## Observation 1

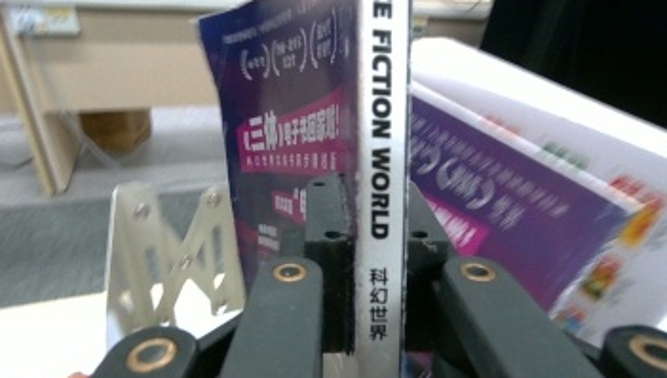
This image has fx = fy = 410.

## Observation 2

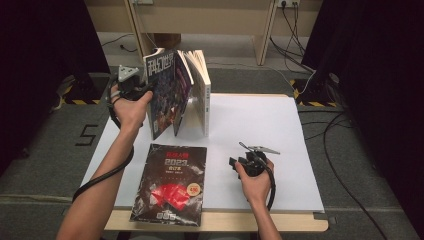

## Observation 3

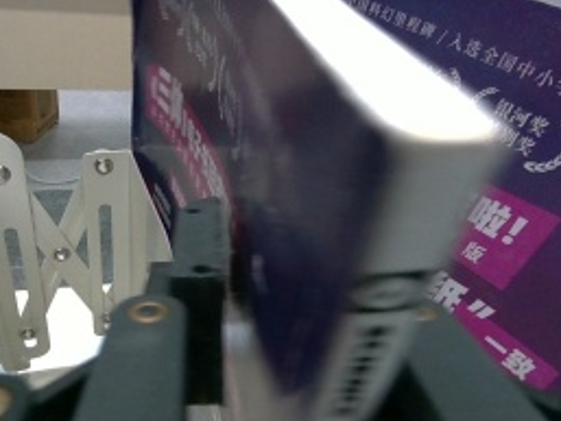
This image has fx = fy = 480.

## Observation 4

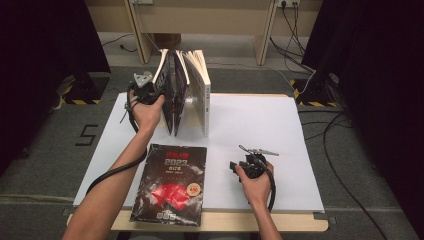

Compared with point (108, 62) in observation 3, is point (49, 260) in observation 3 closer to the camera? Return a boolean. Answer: True
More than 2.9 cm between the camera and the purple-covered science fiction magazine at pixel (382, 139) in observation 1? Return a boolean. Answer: True
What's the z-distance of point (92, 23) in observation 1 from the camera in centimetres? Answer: Around 122.5 cm.
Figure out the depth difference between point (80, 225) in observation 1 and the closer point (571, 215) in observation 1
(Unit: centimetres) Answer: 123.2 cm behind.
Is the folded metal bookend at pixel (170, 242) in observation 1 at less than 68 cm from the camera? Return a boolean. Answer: True
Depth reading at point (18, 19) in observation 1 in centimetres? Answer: Roughly 115.3 cm.
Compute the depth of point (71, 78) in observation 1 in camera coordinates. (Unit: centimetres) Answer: 130.4 cm or so.
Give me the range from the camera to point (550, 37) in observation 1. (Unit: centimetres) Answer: Maybe 125.3 cm.
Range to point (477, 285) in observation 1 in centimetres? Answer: 7.0 cm from the camera.
